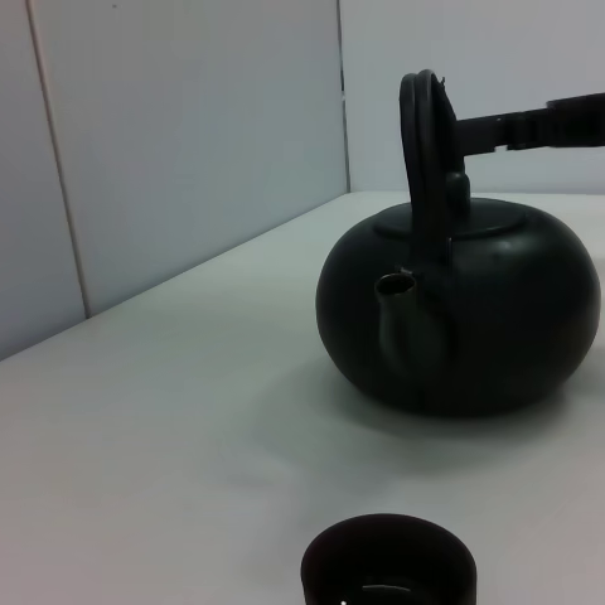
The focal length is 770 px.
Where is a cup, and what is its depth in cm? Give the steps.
Position in the image: (388, 572)
Endpoints: (303, 559), (473, 559)
Size in pixels = 473 - 303 = 170 px
True size ≈ 4.7 cm
Depth = focal length × true size / size in pixels = 770 × 4.7 / 170 = 21.3 cm
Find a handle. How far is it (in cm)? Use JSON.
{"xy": [424, 153], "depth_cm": 32.9}
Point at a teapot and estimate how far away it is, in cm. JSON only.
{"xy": [465, 316], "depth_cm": 32.6}
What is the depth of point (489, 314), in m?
0.326
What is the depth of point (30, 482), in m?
0.352
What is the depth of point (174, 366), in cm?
45.6
